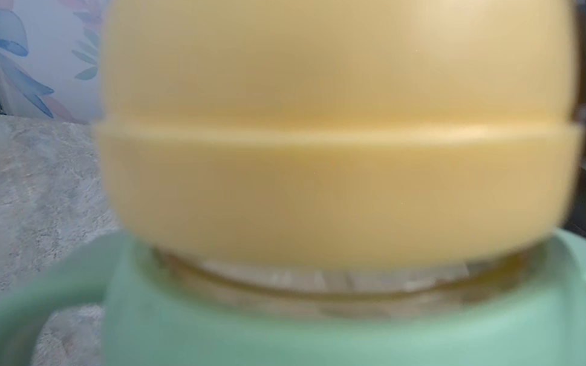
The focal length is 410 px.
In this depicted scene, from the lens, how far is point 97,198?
488 millimetres

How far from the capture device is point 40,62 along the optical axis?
0.664 meters

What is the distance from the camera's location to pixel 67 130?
606 mm

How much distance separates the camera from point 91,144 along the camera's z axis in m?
0.582

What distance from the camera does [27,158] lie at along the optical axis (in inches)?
21.51
